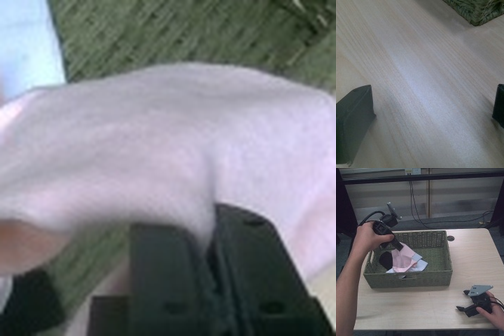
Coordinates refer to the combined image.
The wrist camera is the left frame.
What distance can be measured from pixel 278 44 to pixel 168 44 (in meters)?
0.06

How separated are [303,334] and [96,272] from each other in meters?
0.26

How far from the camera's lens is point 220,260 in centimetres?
9.6

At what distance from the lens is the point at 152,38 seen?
0.36 meters

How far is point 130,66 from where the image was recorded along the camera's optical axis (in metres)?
0.36

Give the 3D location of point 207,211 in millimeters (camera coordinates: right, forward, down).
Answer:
(7, 116, 8)

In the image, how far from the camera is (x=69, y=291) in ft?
1.07

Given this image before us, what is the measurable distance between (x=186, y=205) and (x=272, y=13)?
0.959ft

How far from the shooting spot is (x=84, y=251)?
33.4 cm

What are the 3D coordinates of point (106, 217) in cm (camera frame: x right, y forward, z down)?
(-1.1, 11.5, 0.9)

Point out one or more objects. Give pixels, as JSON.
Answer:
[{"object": "pink sock", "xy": [158, 158]}]

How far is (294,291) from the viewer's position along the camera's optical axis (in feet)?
0.28

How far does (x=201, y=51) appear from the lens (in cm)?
36.7

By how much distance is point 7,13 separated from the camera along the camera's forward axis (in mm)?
332
